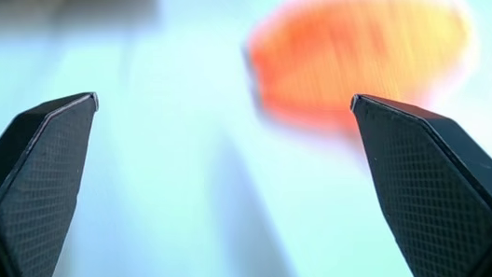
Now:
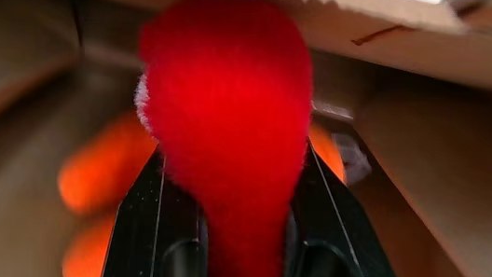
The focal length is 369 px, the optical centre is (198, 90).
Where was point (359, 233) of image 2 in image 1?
on the gripper
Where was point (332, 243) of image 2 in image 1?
on the gripper
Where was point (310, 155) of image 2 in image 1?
on the gripper
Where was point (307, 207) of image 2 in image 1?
on the gripper
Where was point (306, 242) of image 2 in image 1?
on the gripper
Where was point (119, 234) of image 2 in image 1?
on the gripper
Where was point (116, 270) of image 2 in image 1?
on the gripper
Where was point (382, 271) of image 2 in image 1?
on the gripper
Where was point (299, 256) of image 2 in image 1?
on the gripper
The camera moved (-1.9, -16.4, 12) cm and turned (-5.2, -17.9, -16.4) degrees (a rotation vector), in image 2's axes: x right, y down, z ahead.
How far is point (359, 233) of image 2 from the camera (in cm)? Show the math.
In image 1: it moves with the camera, so can't triangulate
Estimated depth ≈ 6.0 cm
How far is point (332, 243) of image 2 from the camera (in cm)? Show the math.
In image 1: it moves with the camera, so can't triangulate
Estimated depth ≈ 5.7 cm
